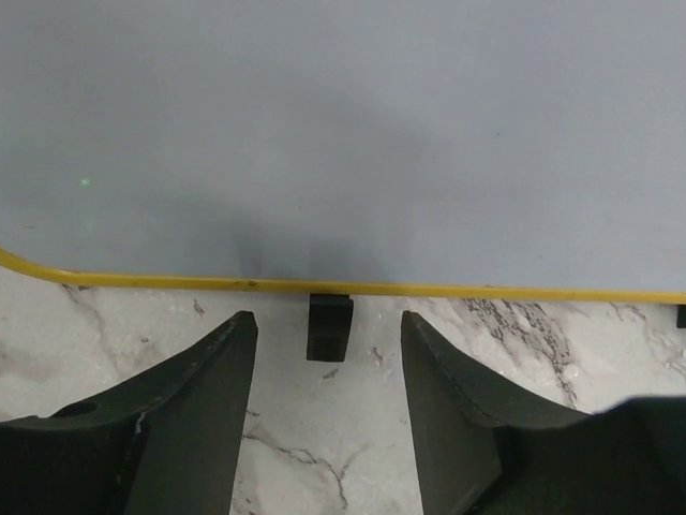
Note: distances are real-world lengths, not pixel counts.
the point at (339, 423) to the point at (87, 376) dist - 0.094m
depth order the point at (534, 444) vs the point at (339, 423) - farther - the point at (339, 423)
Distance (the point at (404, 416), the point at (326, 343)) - 0.055m
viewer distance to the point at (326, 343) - 0.151m
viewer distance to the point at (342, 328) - 0.146m
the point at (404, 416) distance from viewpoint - 0.181m
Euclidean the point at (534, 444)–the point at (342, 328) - 0.104m
